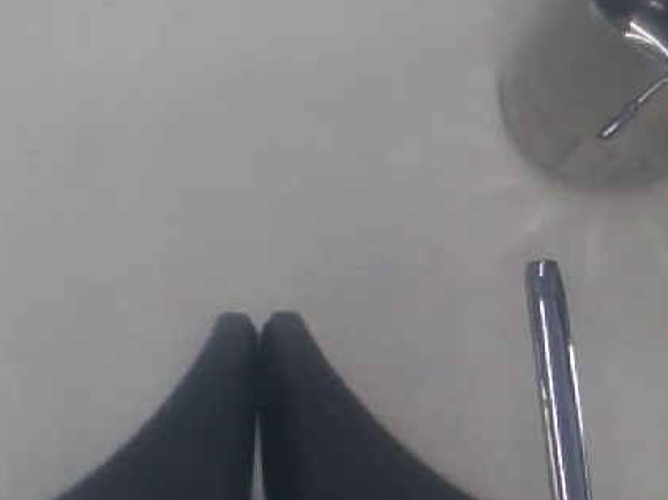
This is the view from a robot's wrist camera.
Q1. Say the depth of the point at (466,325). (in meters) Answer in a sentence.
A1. The range from the camera to the point at (466,325) is 0.258 metres.

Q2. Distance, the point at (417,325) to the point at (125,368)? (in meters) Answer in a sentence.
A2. Measured in 3D, the distance from the point at (417,325) to the point at (125,368) is 0.095 metres.

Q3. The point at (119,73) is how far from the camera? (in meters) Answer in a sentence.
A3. Seen from the camera, the point at (119,73) lies at a depth of 0.279 metres.

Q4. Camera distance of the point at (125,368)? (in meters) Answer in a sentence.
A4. The camera sees the point at (125,368) at a depth of 0.249 metres.

